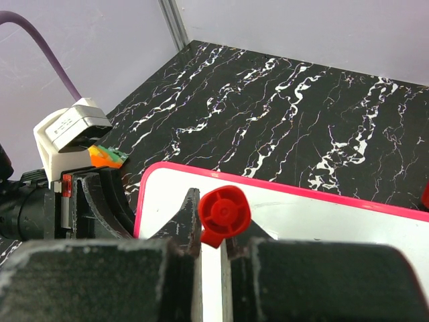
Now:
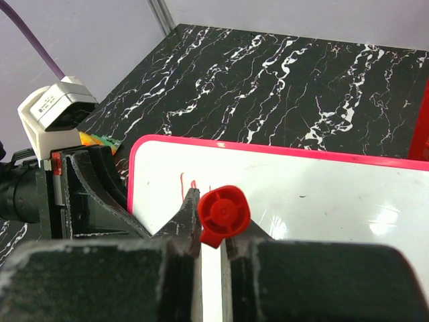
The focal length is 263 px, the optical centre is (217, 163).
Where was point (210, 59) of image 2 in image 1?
[222, 78]
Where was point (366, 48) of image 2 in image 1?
[380, 81]
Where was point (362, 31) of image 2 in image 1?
[377, 63]
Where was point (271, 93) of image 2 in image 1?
[283, 118]
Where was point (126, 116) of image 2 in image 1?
[134, 129]
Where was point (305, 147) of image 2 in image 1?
[317, 177]
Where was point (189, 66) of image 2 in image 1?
[201, 83]
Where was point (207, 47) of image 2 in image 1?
[220, 66]
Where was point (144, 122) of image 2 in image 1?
[153, 137]
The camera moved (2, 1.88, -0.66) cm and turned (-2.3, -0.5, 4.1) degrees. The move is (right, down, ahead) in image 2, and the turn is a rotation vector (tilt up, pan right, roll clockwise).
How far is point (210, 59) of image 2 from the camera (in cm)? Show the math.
Same point in image 1: (222, 78)
Lens distortion: small
With the camera's turn undone = (222, 78) rotated by (2.3, 0.5, -4.1) degrees = (218, 66)
Disparity in x = 218 - 210 = 8 px, too small to triangulate
Depth: about 60.7 cm
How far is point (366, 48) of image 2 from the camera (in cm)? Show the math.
Same point in image 1: (380, 81)
Lens distortion: small
With the camera's turn undone = (380, 81) rotated by (2.3, 0.5, -4.1) degrees = (379, 57)
Disparity in x = 379 - 366 = 13 px
Pixels from centre = 379 - 217 = 162 px
Depth = (focal length * move right - pixels from centre * move ahead) / disparity = (263 * 2 - 162 * (-0.66)) / 13 = (526 - (-106.92)) / 13 = 632.92 / 13 = 48.7 cm
